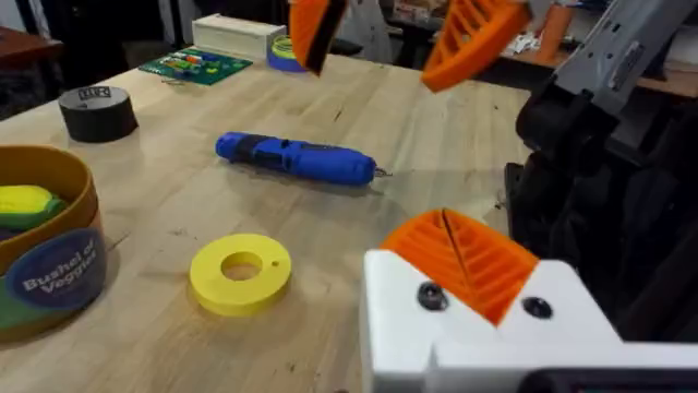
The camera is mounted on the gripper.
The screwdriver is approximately 4.3cm in width.
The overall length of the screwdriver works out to 21.2cm.
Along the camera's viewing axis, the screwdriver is 48.9cm out.
